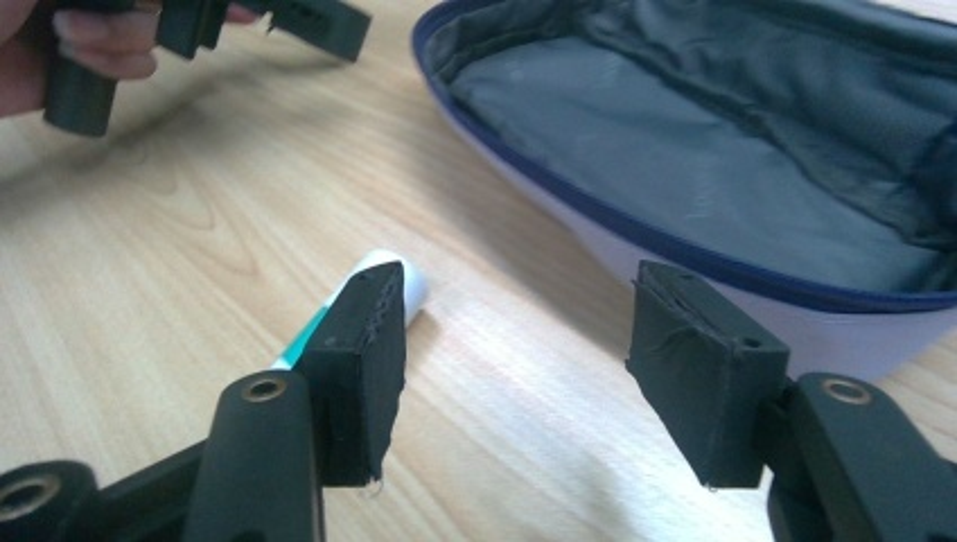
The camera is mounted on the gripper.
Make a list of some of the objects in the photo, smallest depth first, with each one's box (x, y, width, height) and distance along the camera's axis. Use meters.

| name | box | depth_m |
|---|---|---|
| white and teal tube | [271, 248, 156, 120] | 0.169 |
| open blue fabric pouch | [413, 0, 544, 379] | 0.190 |

